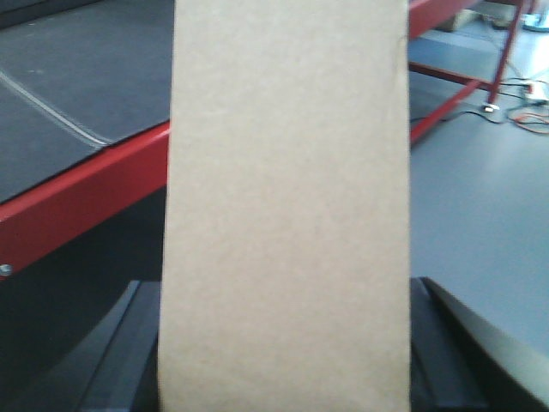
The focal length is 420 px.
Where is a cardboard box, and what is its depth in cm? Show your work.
Position in the image: (287, 215)
Edge pixels: (166, 206), (408, 206)
Size in pixels = 408 - 166 = 242 px
True size ~ 4.8 cm
Depth = focal length * true size / size in pixels = 420 * 4.8 / 242 = 8.3 cm
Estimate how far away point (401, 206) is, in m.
0.08
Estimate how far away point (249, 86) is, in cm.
8.5
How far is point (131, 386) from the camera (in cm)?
7.3
